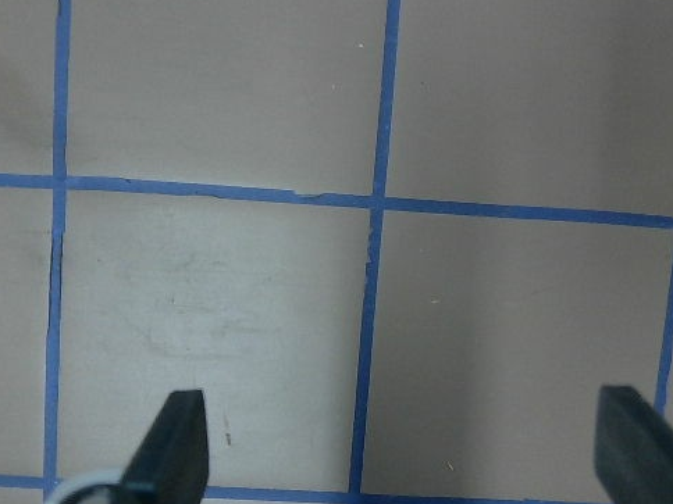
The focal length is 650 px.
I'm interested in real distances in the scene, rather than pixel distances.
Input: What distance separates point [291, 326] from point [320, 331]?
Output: 2.3 cm
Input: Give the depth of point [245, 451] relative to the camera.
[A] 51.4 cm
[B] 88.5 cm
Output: A
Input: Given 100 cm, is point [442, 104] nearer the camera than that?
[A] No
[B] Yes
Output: B
